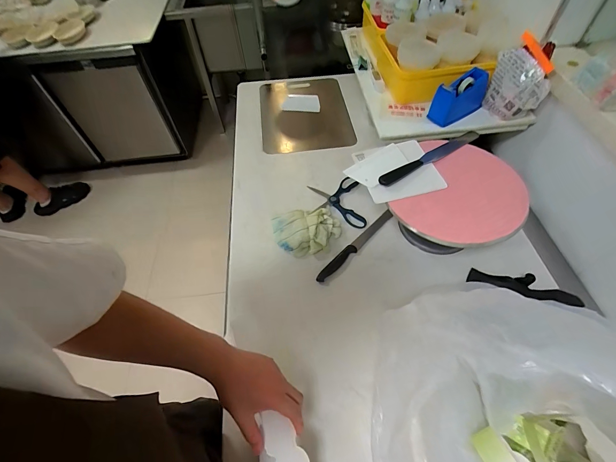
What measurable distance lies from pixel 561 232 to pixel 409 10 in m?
0.711

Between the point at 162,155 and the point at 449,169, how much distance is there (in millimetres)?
2146

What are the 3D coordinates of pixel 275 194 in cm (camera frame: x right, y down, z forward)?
(-9.4, -10.3, 88.6)

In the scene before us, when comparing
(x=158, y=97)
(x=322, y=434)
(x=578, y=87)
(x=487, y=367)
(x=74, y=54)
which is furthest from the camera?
(x=158, y=97)

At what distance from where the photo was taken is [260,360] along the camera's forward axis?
449mm

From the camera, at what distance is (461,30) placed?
80.4 cm

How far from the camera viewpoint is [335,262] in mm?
716

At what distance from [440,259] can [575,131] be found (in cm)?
40.1

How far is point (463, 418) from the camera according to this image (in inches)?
18.22

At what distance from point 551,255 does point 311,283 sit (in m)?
0.576

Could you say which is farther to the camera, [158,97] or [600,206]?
[158,97]

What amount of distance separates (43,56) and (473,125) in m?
2.074

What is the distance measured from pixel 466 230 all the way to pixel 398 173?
180 mm

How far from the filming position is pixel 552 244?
763mm

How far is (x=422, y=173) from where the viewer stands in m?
0.676

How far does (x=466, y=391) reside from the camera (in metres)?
0.469

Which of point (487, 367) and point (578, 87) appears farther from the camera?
point (578, 87)

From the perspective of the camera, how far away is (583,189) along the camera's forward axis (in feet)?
2.290

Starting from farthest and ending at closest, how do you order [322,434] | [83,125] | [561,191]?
[83,125] > [561,191] > [322,434]

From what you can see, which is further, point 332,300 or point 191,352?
point 332,300

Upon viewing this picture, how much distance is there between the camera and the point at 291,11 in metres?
1.173

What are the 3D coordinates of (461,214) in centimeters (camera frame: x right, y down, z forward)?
(30.5, -3.2, 62.1)

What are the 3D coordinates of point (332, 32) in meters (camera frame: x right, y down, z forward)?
(0.169, -1.380, 2.165)
